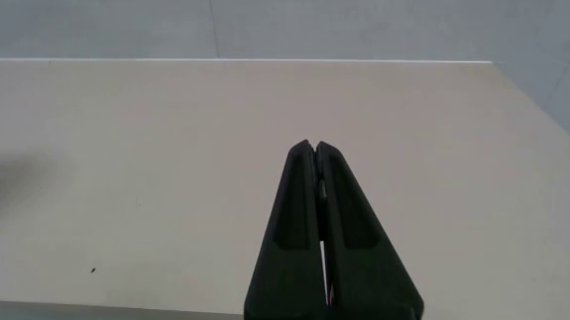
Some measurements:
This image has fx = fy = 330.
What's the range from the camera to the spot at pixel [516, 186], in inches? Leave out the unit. 16.3
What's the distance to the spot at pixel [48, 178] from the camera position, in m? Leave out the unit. 0.457
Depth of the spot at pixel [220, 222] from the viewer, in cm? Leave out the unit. 39.1
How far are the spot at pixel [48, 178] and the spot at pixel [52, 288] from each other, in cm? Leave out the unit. 18.0
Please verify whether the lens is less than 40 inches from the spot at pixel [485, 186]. yes
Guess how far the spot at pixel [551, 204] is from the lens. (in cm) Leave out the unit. 39.1
